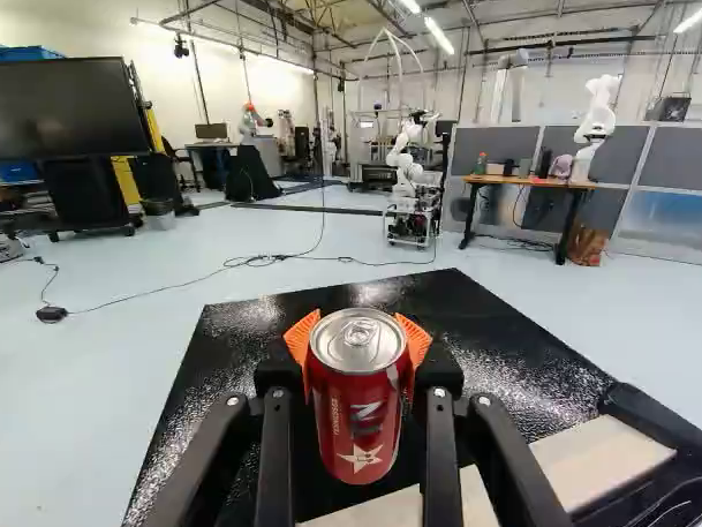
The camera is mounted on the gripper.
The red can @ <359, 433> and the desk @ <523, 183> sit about 10.0 feet from each other.
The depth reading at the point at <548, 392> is 0.9 feet.
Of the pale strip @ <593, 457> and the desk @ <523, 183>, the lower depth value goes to the pale strip.
